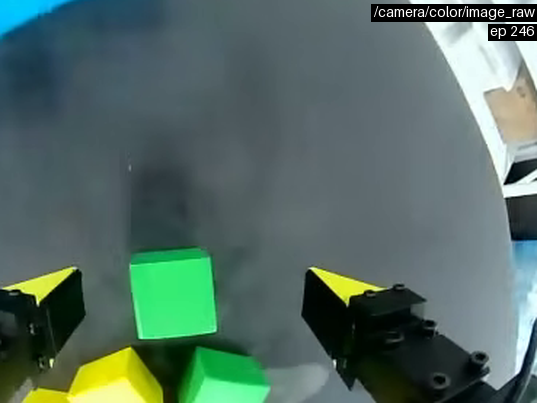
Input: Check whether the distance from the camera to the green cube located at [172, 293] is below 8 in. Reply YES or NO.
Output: YES
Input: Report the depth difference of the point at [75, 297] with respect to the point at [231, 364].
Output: Roughly -1.3 in
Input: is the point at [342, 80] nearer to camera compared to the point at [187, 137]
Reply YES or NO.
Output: NO
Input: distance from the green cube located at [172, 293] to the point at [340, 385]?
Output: Roughly 4.7 in
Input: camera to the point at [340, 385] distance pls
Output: Roughly 5.9 in
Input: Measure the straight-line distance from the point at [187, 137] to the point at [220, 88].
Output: Roughly 1.1 in
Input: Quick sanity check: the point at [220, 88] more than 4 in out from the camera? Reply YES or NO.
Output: YES
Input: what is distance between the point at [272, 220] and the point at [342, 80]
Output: Roughly 3.3 in
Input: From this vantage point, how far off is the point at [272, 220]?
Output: Roughly 5.4 in
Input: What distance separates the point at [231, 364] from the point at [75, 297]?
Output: Roughly 2.7 in
